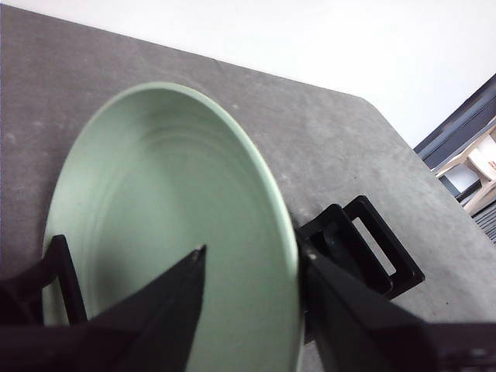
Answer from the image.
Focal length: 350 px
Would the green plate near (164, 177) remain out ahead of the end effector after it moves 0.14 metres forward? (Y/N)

N.

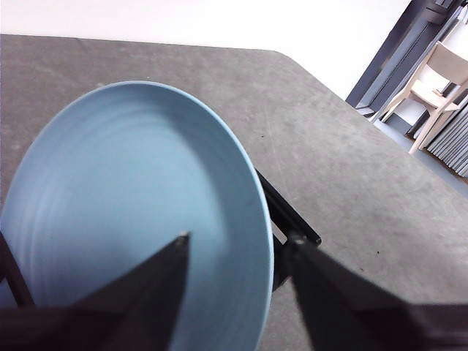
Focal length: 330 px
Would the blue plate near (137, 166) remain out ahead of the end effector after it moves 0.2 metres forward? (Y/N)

N.

